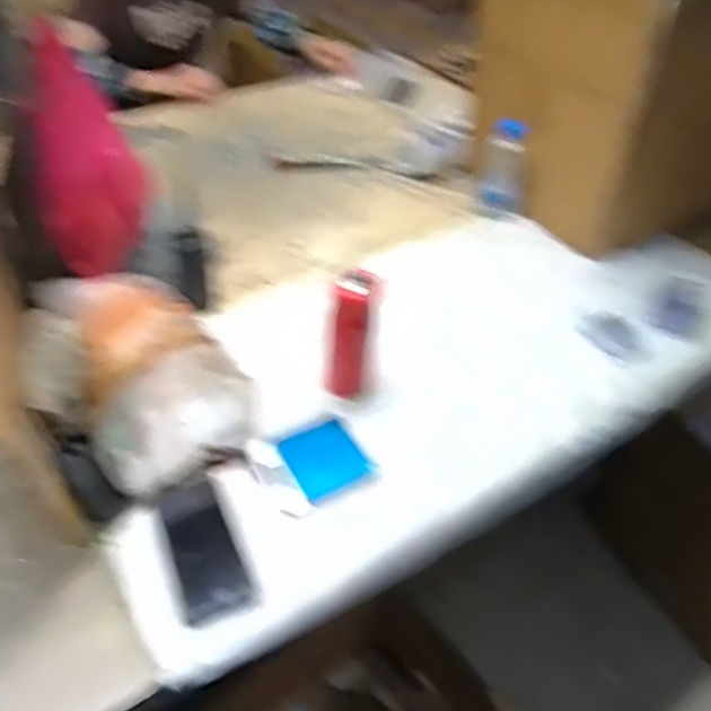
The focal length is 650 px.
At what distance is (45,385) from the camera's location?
2.511 feet

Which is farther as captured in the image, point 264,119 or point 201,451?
point 264,119

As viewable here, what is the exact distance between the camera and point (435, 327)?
1013 millimetres

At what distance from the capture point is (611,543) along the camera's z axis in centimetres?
147.0

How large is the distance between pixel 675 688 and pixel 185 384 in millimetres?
1172

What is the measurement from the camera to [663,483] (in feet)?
4.721

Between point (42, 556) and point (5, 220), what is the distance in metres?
0.406

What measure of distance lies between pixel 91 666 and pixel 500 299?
76.3 cm

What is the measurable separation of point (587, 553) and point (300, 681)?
2.355 feet

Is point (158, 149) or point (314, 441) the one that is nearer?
point (314, 441)

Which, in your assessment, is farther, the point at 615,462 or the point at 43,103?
the point at 615,462

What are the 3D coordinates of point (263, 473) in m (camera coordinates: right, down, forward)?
(-0.109, 0.140, 0.772)

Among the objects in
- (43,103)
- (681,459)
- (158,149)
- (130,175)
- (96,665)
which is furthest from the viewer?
(681,459)

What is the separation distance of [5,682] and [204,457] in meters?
0.285

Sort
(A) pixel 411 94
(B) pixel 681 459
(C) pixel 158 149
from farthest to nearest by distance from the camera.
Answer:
(A) pixel 411 94 > (B) pixel 681 459 > (C) pixel 158 149

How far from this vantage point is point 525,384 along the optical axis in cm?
94.3

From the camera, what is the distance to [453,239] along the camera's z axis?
114.7cm

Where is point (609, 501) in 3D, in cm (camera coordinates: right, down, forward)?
(58.1, 33.3, 149.3)

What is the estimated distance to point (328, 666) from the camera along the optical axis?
114.0 cm

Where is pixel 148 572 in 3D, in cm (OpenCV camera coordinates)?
(-22.5, 23.6, 71.0)

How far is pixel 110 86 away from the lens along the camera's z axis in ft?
4.724

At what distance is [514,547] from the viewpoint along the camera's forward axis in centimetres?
151.7

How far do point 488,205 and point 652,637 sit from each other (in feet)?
3.115
